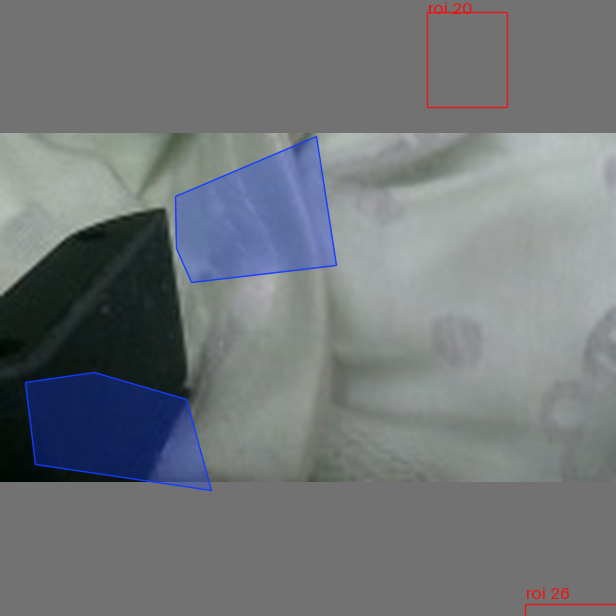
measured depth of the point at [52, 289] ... 8.6 centimetres
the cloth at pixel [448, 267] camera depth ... 11.0 centimetres
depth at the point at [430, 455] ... 10.4 centimetres
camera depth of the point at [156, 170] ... 11.8 centimetres
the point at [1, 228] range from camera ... 10.9 centimetres
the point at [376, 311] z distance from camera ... 10.6 centimetres
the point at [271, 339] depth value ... 9.9 centimetres
